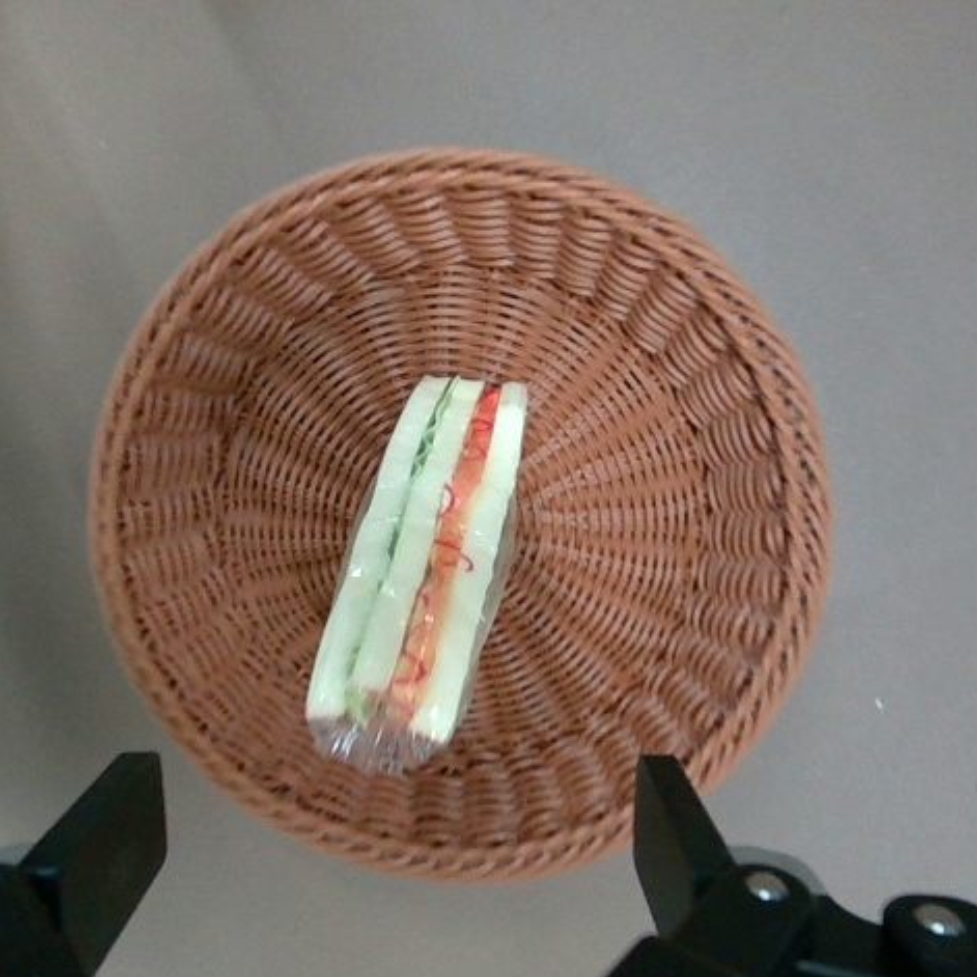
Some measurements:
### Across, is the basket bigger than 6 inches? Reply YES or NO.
YES.

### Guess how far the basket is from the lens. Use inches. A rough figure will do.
14 inches.

